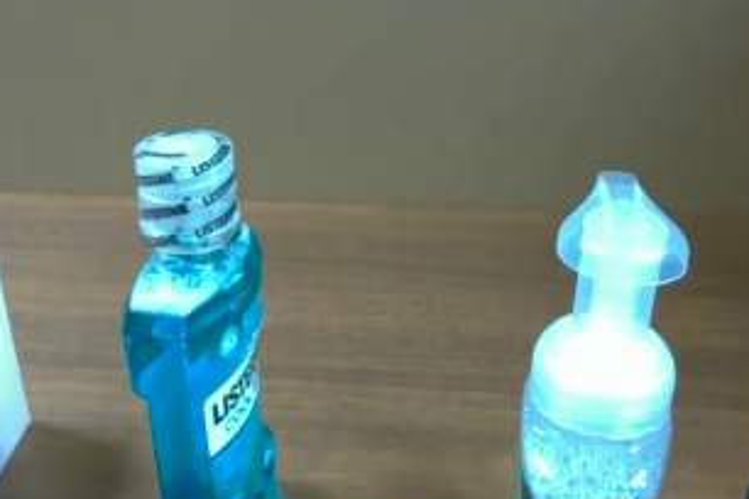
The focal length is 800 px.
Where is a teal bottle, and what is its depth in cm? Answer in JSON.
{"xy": [194, 309], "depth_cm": 24.4}
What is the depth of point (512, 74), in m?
0.595
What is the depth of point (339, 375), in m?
0.435
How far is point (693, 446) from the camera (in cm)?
38.7
